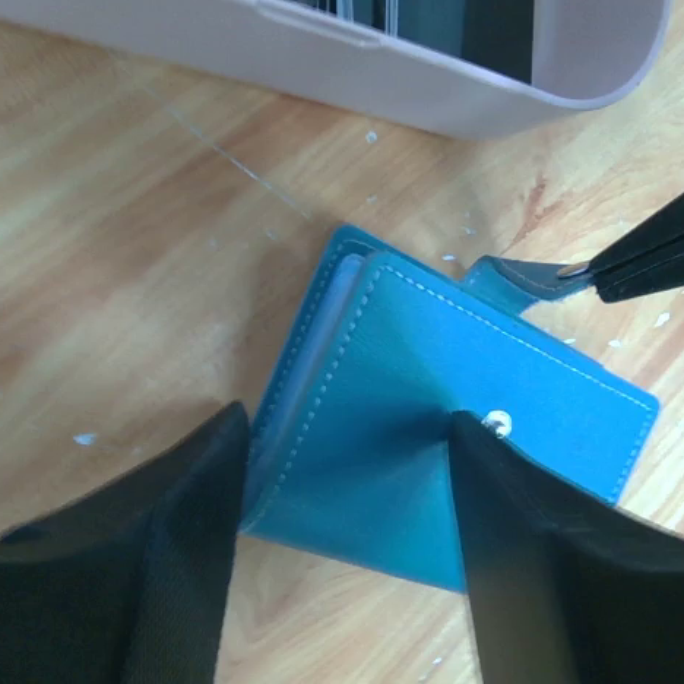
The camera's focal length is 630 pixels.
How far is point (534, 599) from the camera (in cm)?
8.2
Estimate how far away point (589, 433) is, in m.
0.168
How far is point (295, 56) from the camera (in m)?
0.128
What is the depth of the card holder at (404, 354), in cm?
15.0
